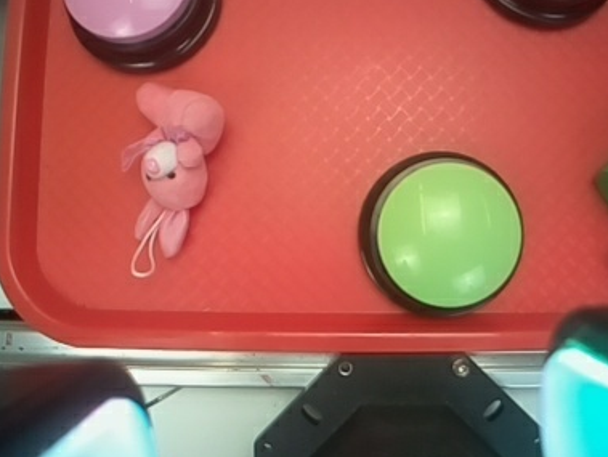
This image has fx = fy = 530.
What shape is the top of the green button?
The top of the green button is round.
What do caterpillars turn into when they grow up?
Caterpillars turn into butterflies or moths.
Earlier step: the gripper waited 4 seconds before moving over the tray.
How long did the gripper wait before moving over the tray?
4 seconds
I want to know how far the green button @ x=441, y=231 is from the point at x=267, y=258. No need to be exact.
10cm
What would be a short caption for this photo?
Plush toy and buttons on a red tray
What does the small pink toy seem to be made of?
Soft fabric
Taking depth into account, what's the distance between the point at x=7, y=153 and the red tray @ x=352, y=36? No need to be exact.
20cm
